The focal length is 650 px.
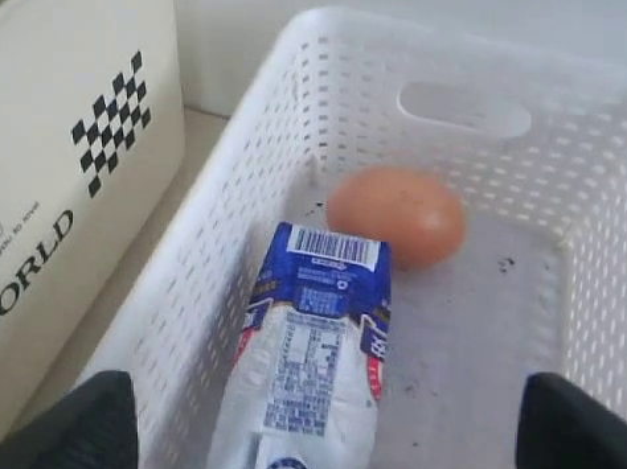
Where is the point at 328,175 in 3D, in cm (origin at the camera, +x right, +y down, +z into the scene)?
(0.7, -2.8, 31.0)

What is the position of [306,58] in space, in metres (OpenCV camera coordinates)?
(-0.003, -0.069, 0.258)

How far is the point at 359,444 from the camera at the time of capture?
193mm

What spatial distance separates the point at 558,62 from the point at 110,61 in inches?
6.15

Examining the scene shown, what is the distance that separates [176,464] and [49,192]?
103 millimetres

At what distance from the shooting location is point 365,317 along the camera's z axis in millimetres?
218

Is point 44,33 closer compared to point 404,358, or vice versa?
point 44,33

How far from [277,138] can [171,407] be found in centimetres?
10.6

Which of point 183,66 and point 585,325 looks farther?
point 183,66

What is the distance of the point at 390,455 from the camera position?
0.775 feet

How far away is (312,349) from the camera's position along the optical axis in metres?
0.206

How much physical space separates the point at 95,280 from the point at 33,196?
0.226 feet

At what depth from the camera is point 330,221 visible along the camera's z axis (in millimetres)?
290

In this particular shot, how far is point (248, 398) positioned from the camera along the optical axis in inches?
7.74

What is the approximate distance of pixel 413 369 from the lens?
0.841ft

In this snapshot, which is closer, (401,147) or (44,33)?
(44,33)

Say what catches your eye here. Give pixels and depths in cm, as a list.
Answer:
- milk carton (308, 374): 20.2 cm
- egg (397, 216): 26.7 cm
- basket (618, 184): 25.3 cm

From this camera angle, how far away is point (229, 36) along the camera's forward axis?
0.303 metres
